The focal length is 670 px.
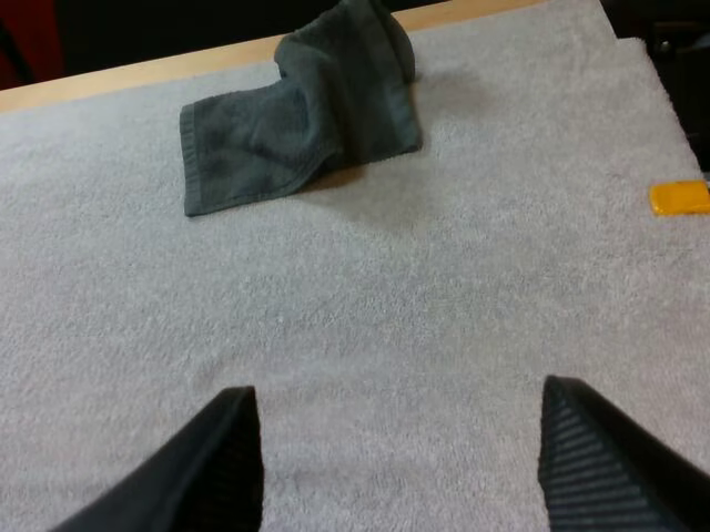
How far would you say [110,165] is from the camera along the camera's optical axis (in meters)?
0.647

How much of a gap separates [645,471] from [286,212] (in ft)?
1.495

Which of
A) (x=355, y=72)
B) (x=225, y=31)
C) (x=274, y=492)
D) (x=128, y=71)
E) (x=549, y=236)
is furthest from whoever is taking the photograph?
(x=225, y=31)

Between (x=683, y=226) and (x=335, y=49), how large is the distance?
30.4cm

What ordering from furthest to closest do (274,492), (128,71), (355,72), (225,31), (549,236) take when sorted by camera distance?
(225,31) > (128,71) > (355,72) > (549,236) > (274,492)

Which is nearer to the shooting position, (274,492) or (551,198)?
(274,492)

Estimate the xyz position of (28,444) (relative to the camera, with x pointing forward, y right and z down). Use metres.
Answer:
(0.432, -0.212, 0.107)

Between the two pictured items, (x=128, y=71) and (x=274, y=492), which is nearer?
(x=274, y=492)

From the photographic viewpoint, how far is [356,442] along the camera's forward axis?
0.378 metres

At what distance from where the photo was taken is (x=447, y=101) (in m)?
0.566

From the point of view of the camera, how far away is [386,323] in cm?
43.1

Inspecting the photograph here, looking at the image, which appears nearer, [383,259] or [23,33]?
[383,259]

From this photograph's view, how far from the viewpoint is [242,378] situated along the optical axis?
1.405ft

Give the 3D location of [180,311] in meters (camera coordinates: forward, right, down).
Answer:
(0.486, -0.131, 0.026)

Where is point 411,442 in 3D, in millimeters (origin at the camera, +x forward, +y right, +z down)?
(370, 26, 91)

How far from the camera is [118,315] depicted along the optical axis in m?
0.499

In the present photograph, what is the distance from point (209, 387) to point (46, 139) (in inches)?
16.21

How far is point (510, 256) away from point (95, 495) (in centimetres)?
29.2

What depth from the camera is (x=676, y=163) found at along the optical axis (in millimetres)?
461

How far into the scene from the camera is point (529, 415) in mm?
366

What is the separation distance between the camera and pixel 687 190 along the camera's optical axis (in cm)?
43.7

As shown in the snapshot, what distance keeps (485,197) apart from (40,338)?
1.118ft

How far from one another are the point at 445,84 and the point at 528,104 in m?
0.080
